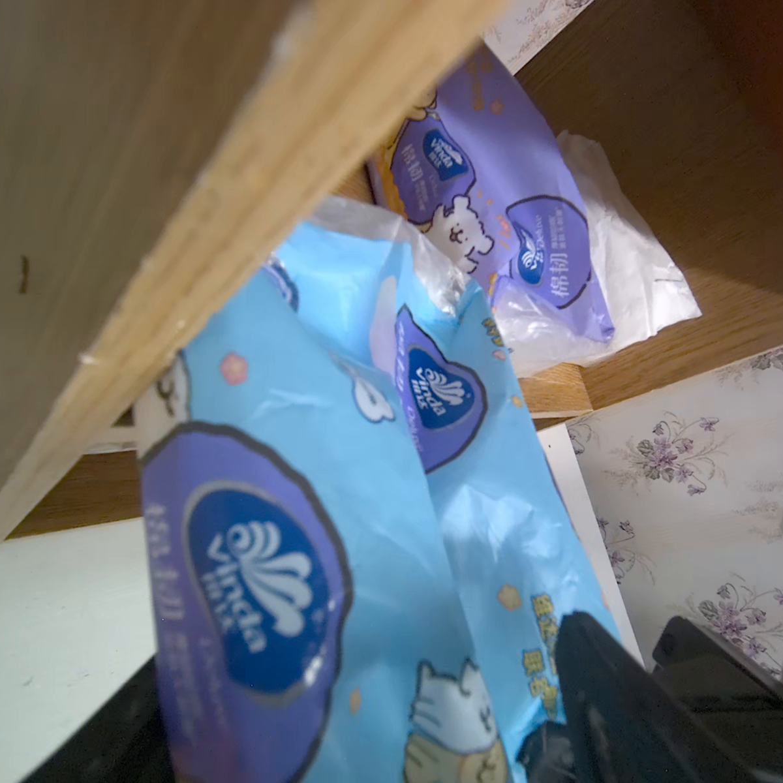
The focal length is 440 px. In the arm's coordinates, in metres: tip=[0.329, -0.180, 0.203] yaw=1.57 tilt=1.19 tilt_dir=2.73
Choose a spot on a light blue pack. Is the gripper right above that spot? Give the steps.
Light blue pack: pixel (368, 564)
Going straight down, the gripper lands at: (110, 657)
Offset right in the picture ≈ -0.026 m (measured parallel to the ground, though from here the point appears right of the landing spot)
Offset up in the picture ≈ 0.007 m
Picture right, in the arm's axes = (cos(yaw), sin(yaw)) = (cos(1.57), sin(1.57)) = (0.001, 1.000)
Picture up, in the arm's axes = (-sin(yaw), cos(yaw)) = (-1.000, 0.001)
Move = offset right · picture right + offset up · picture up = -0.026 · (0.001, 1.000) + 0.007 · (-1.000, 0.001) = (-0.007, -0.026) m
New position = tip + move = (0.329, -0.180) + (-0.007, -0.026) = (0.322, -0.206) m
Length of the move = √((-0.007)² + (-0.026)²) = 0.027 m
Lined up (within 0.02 m)? 0.027 ≥ 0.02, so no
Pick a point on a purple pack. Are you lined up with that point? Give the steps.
Purple pack: pixel (468, 169)
Going straight down, the gripper lands at: (110, 657)
Offset right in the picture ≈ 0.016 m
Offset up in the picture ≈ 0.145 m
Picture right, in the arm's axes = (cos(yaw), sin(yaw)) = (cos(1.57), sin(1.57)) = (0.001, 1.000)
Picture up, in the arm's axes = (-sin(yaw), cos(yaw)) = (-1.000, 0.001)
Move = offset right · picture right + offset up · picture up = 0.016 · (0.001, 1.000) + 0.145 · (-1.000, 0.001) = (-0.145, 0.016) m
New position = tip + move = (0.329, -0.180) + (-0.145, 0.016) = (0.184, -0.164) m
Length of the move = √((-0.145)² + 0.016²) = 0.146 m
Lined up (within 0.02 m)? 0.146 ≥ 0.02, so no
